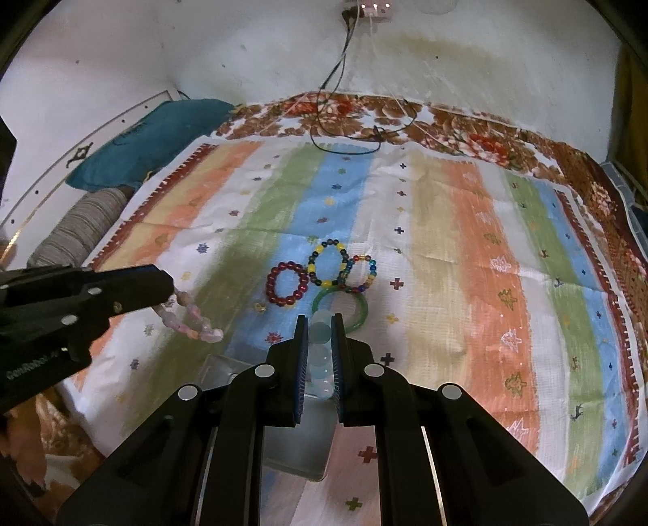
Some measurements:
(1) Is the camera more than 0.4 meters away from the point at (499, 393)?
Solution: no
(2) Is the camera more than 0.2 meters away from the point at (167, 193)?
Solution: yes
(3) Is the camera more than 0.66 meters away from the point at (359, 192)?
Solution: no
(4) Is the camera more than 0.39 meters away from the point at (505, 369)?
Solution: no
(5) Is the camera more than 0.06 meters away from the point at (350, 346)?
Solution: yes
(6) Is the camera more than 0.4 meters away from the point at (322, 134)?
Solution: yes
